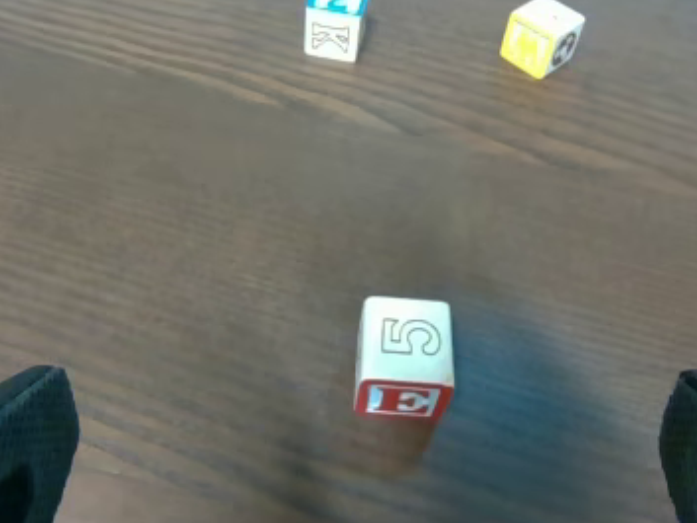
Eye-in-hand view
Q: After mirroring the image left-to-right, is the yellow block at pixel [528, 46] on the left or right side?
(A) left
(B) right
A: (A)
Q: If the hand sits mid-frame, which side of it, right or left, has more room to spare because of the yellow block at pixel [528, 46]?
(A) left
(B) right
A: (A)
